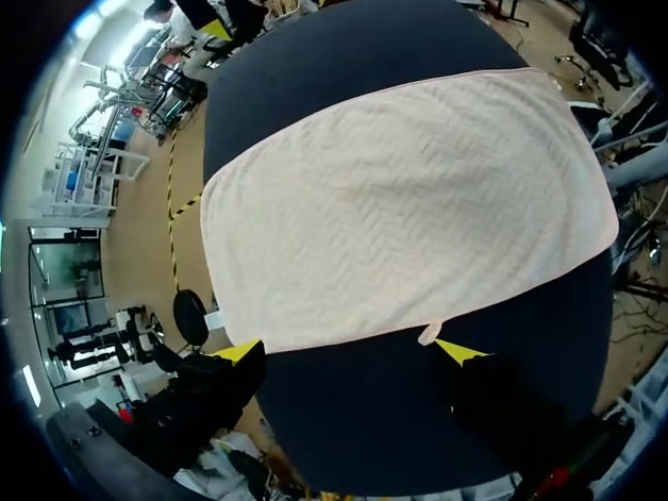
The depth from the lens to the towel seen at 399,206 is 264 millimeters.
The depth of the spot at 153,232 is 1620 millimeters.
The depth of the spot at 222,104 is 385 millimeters.
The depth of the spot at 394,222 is 267 millimeters.
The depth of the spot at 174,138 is 1559 millimeters.
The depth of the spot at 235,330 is 342 millimeters.
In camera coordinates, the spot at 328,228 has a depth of 293 millimeters.
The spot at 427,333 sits 251 millimeters from the camera.
